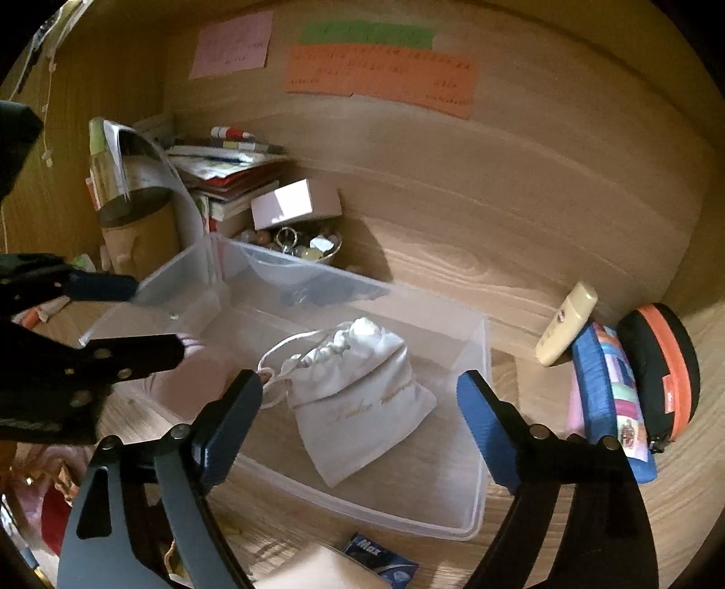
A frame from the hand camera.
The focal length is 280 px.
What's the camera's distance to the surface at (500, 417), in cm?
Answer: About 7.6 centimetres.
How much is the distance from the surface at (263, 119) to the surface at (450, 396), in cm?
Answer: About 36.3 centimetres.
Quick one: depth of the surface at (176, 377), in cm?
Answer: About 13.3 centimetres.
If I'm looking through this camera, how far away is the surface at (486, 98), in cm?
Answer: About 18.8 centimetres.
